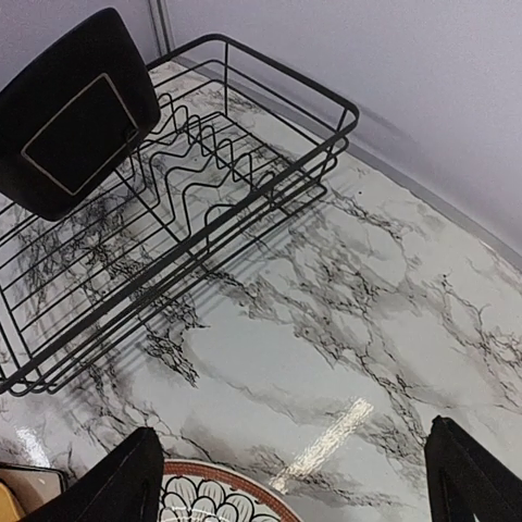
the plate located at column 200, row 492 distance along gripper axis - 74 millimetres.
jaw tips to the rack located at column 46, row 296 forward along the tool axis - 240 millimetres.
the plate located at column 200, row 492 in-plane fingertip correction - Left: 67 millimetres, then down: 175 millimetres.
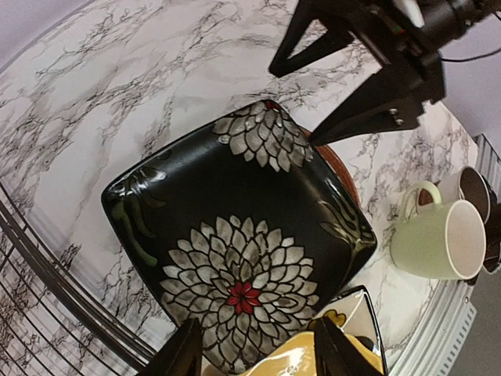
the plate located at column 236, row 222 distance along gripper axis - 137 millimetres.
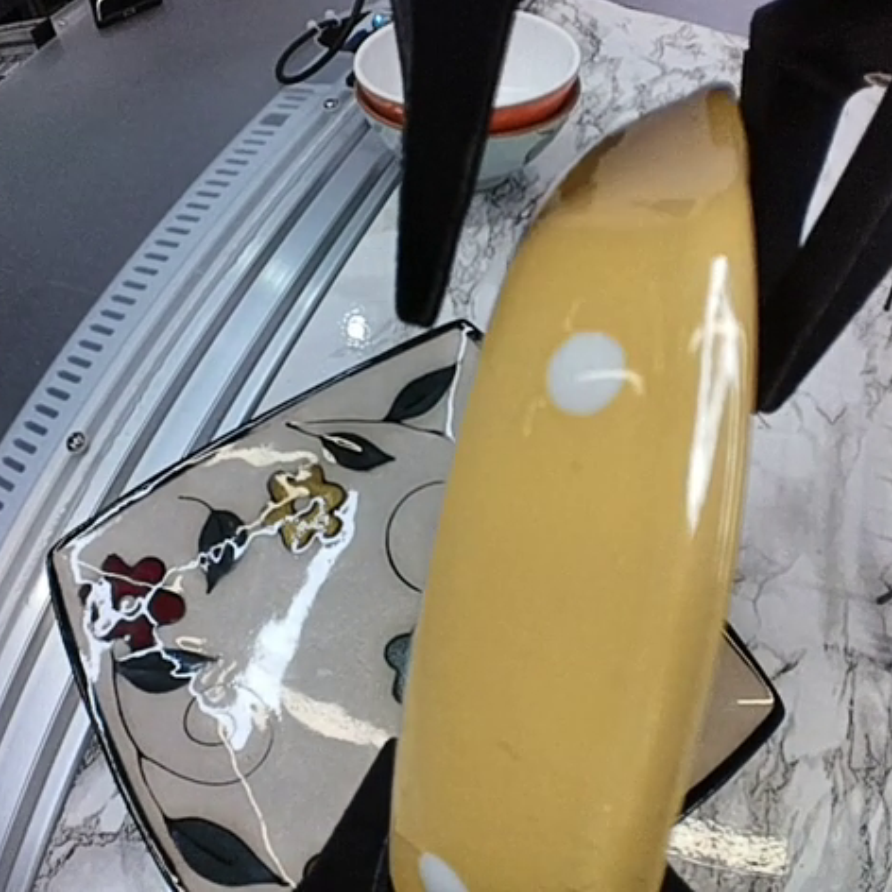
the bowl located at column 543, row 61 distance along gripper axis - 312 millimetres.
